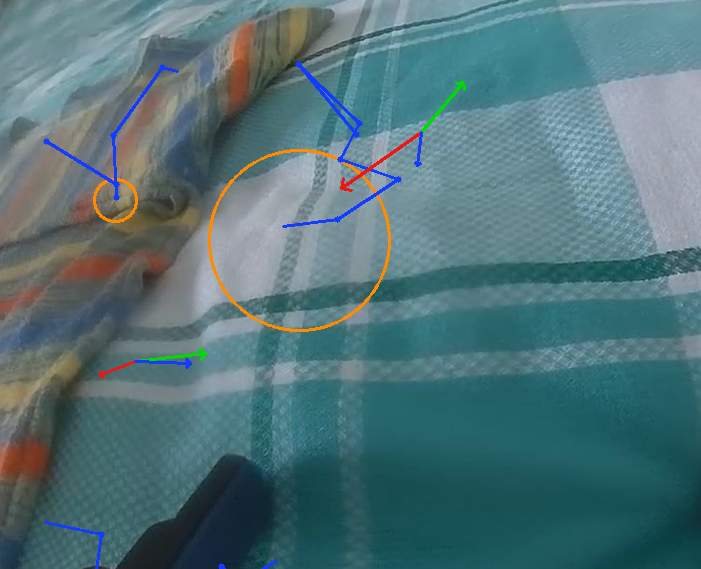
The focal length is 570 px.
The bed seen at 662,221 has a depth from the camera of 12.4 centimeters.
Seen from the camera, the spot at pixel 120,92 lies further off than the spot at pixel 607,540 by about 25.2 centimeters.
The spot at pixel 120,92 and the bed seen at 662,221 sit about 33.4 centimeters from each other.
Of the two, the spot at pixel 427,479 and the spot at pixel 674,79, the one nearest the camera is the spot at pixel 427,479.
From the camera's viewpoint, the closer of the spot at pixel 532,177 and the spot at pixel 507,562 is the spot at pixel 507,562.
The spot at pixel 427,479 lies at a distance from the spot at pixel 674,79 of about 14.6 centimeters.
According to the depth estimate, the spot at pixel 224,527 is 9.8 centimeters from the camera.
